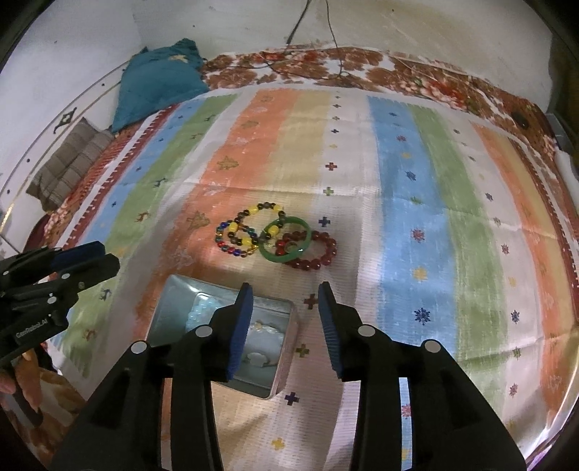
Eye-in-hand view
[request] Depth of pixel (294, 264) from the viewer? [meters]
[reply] 0.28 meters.
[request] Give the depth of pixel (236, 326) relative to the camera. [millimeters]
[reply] 84 millimeters.
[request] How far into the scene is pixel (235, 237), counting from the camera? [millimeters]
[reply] 308 millimeters.
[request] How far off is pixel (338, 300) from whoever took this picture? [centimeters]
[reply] 25 centimeters.
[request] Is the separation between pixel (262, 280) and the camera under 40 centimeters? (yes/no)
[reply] Yes.
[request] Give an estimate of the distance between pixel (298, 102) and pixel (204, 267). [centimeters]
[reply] 46 centimeters.
